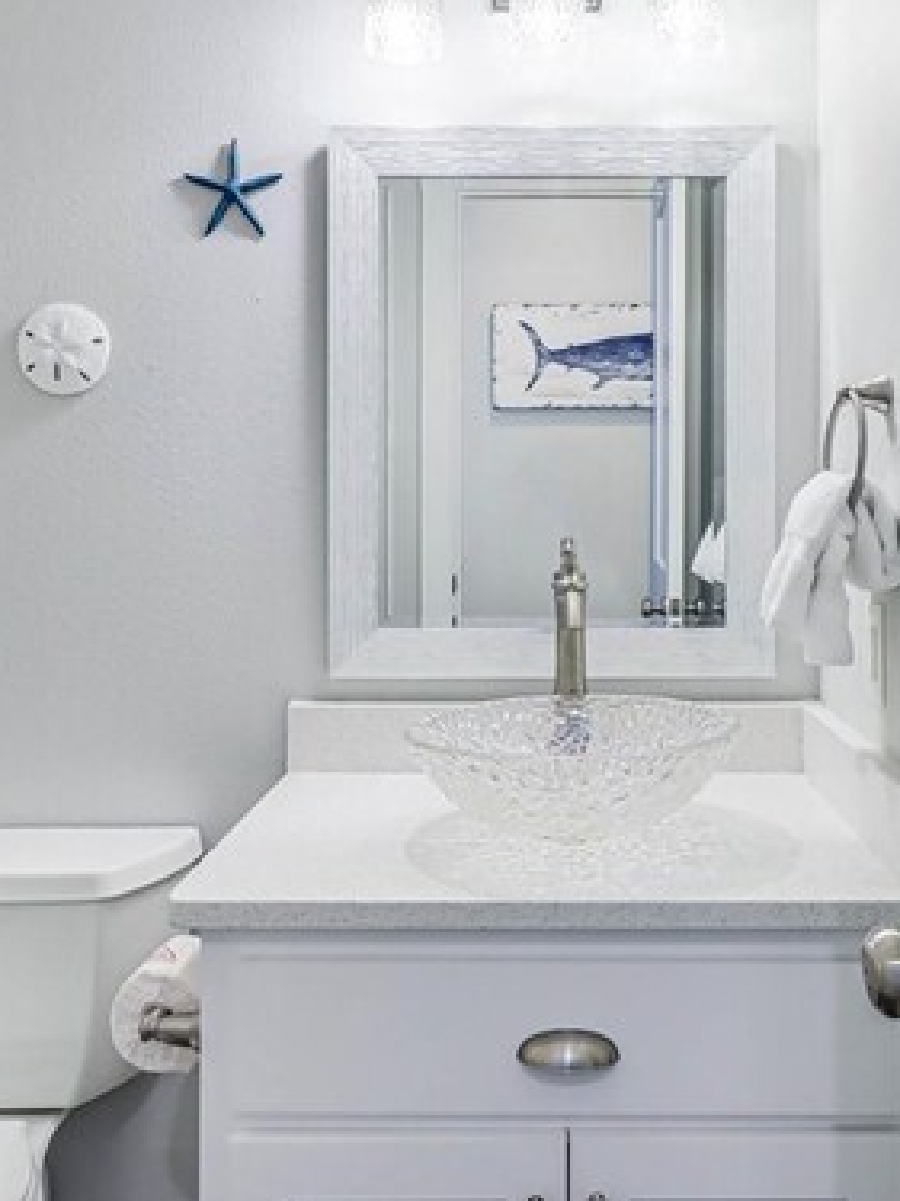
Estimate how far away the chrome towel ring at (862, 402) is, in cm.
145.7
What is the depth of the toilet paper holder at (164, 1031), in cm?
142.4
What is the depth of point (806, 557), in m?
1.391
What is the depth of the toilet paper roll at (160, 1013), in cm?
147.2
